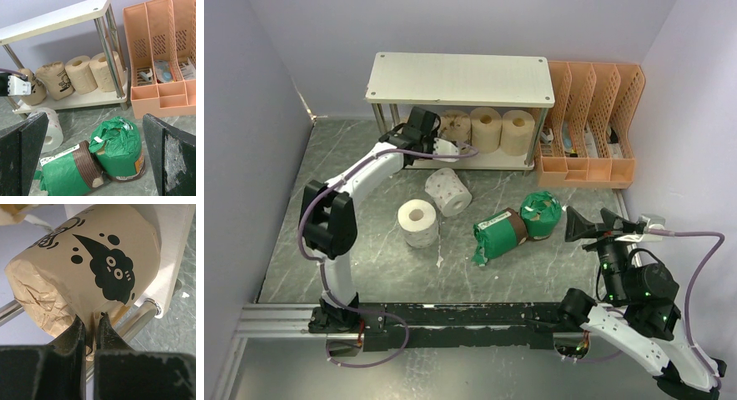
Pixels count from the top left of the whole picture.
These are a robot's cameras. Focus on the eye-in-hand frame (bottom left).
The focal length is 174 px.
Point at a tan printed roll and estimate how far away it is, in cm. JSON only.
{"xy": [95, 271], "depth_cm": 12.2}
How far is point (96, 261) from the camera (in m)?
0.12
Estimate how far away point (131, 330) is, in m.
0.23
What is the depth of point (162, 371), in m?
0.03
